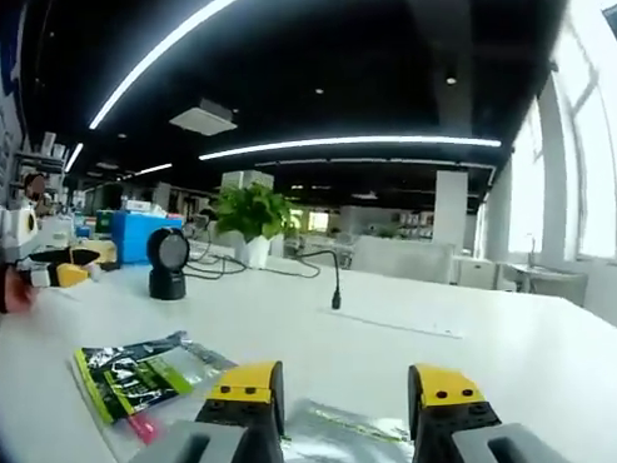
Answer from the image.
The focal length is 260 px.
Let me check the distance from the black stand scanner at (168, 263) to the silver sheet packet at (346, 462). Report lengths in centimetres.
approx 45 centimetres
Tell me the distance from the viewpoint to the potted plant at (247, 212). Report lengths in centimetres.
Close to 94 centimetres.
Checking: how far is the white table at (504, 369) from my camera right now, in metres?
Roughly 0.24 metres.
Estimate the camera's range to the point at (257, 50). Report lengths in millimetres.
Roughly 2399 millimetres.
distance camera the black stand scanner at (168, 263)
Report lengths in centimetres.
About 46 centimetres.
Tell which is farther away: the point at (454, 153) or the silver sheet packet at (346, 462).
the point at (454, 153)
